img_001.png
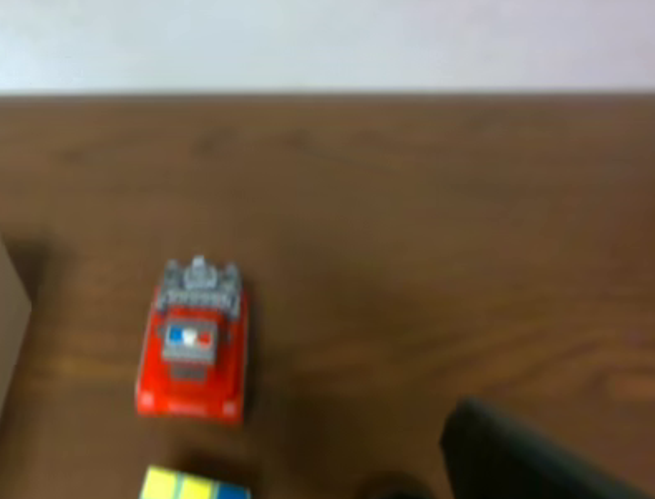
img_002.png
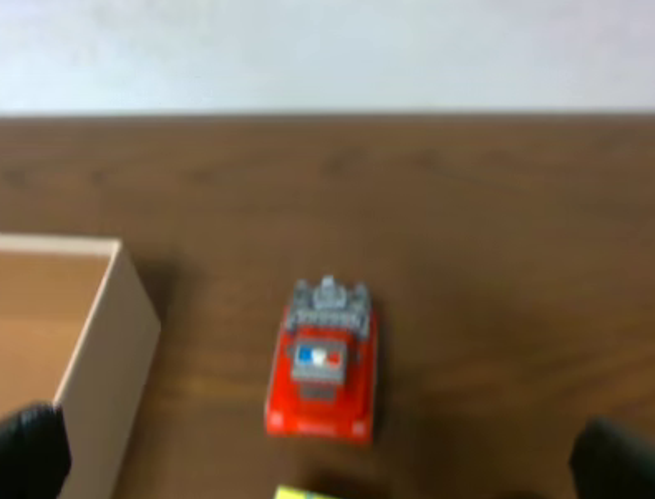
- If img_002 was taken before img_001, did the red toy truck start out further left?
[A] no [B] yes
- A
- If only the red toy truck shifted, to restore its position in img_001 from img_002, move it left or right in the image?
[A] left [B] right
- A
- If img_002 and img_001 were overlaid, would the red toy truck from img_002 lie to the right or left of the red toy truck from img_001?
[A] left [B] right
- B
